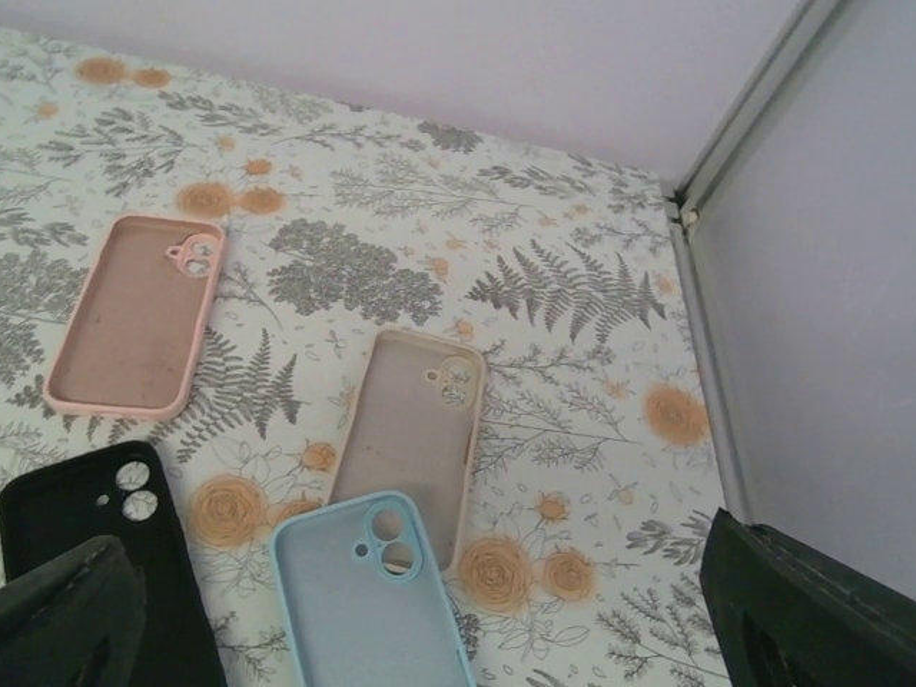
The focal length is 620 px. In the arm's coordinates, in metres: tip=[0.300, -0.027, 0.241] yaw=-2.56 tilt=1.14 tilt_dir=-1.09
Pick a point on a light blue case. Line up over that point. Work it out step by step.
Light blue case: at (371, 626)
Where the gripper would land: below the picture
Offset right in the picture ≈ 0.015 m
Offset up in the picture ≈ 0.050 m
Picture right, in the arm's axes = (cos(yaw), sin(yaw)) = (cos(-2.56), sin(-2.56)) = (-0.836, -0.549)
Picture up, in the arm's axes = (-sin(yaw), cos(yaw)) = (0.549, -0.836)
Move = offset right × picture right + offset up × picture up = 0.015 × (-0.836, -0.549) + 0.050 × (0.549, -0.836) = (0.015, -0.050) m
Goal = tip + move = (0.300, -0.027) + (0.015, -0.050) = (0.315, -0.077) m
Length of the move = √(0.015² + (-0.050)²) = 0.052 m
Lined up before moving (within 0.02 m)? 0.052 ≥ 0.02, so no
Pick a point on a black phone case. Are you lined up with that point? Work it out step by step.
Black phone case: at (50, 511)
Where the gripper would land: below the picture
Offset right in the picture ≈ -0.148 m
Offset up in the picture ≈ 0.091 m
Picture right, in the arm's axes = (cos(yaw), sin(yaw)) = (cos(-2.56), sin(-2.56)) = (-0.836, -0.549)
Picture up, in the arm's axes = (-sin(yaw), cos(yaw)) = (0.549, -0.836)
Move = offset right × picture right + offset up × picture up = -0.148 × (-0.836, -0.549) + 0.091 × (0.549, -0.836) = (0.174, 0.005) m
Goal = tip + move = (0.300, -0.027) + (0.174, 0.005) = (0.474, -0.022) m
Length of the move = √(0.174² + 0.005²) = 0.174 m
Lined up (within 0.02 m)? 0.174 ≥ 0.02, so no
